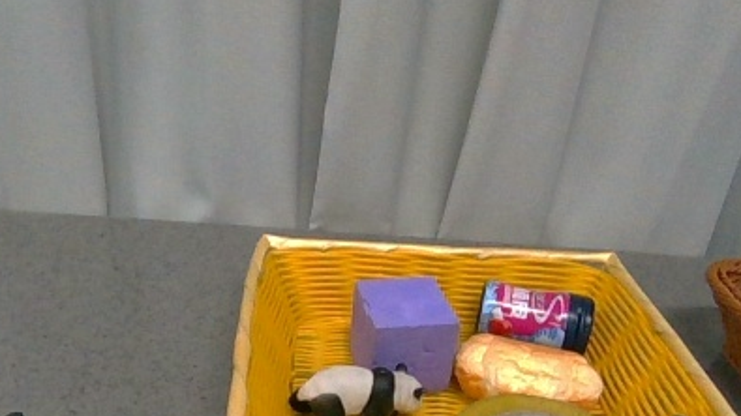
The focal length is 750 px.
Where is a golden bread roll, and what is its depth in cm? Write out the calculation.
Position in the image: (494, 366)
Opposite edges: (457, 364), (599, 376)
Span in pixels = sqrt((599 - 457)**2 + (376 - 364)**2) = 143 px
Actual span ~ 9.2 cm
Depth = focal length * actual span / span in pixels = 750 * 9.2 / 143 = 48.3 cm
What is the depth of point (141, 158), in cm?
71.5
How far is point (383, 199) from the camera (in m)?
0.714
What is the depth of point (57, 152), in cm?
70.0
